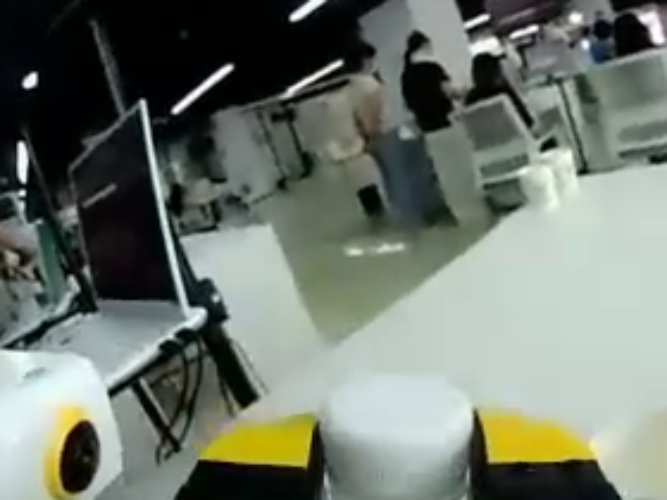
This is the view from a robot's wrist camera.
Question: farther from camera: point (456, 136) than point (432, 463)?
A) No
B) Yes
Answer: B) Yes

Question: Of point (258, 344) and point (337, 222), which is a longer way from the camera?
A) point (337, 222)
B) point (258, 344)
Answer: A) point (337, 222)

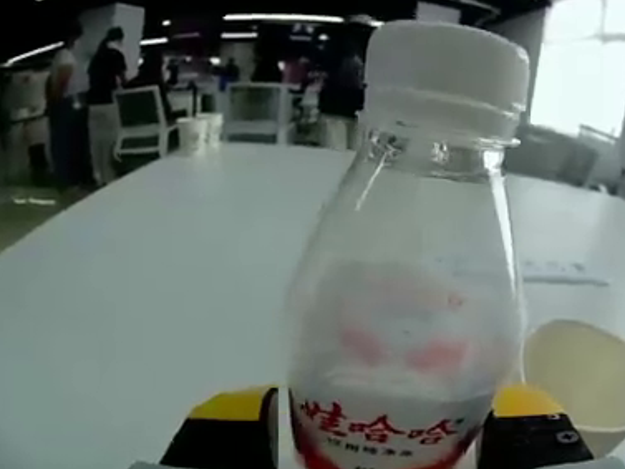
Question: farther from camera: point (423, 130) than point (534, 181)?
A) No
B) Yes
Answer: A) No

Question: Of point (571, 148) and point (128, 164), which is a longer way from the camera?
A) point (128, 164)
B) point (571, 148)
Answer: A) point (128, 164)

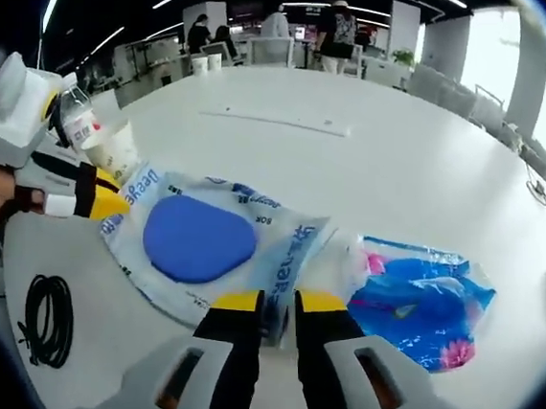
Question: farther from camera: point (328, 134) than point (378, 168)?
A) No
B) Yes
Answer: B) Yes

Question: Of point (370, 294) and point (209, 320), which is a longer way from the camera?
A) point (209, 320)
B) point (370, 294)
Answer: B) point (370, 294)

